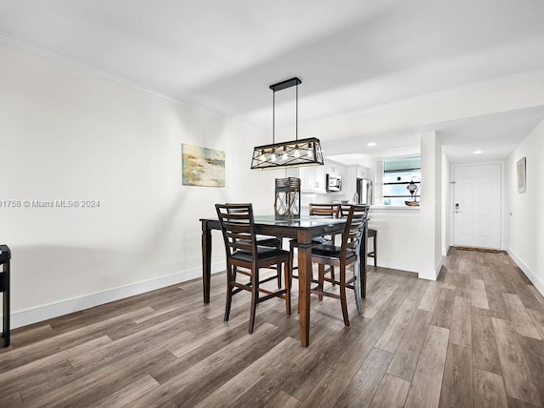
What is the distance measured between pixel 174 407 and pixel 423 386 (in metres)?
1.39

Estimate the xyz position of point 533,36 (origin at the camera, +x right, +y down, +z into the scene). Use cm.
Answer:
(208, -133, 205)

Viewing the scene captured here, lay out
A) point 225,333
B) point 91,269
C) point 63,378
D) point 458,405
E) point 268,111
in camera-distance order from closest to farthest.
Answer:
1. point 458,405
2. point 63,378
3. point 225,333
4. point 91,269
5. point 268,111

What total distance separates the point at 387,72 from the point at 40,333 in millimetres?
3905

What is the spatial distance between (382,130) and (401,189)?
4.05 m

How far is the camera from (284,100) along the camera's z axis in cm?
350

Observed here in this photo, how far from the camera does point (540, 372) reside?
5.31 feet

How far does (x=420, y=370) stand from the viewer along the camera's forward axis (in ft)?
5.47

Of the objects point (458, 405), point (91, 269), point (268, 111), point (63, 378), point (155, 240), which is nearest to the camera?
point (458, 405)

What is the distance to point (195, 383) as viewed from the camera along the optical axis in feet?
5.22

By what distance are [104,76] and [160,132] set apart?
0.77 metres

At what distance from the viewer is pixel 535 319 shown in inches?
92.5

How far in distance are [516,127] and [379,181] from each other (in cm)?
386

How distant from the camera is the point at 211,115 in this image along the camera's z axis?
12.9 feet

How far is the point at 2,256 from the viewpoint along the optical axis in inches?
78.4

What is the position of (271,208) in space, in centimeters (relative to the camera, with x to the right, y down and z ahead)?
(-1, 8, 498)

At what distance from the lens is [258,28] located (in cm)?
205

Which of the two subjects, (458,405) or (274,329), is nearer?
(458,405)

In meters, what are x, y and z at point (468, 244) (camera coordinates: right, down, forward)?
(4.79, 0.98, 6.35)

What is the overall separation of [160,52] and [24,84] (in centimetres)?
118

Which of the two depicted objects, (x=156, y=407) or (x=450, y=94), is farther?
(x=450, y=94)

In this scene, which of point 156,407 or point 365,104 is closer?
point 156,407

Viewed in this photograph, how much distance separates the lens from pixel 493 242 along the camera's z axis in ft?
19.7
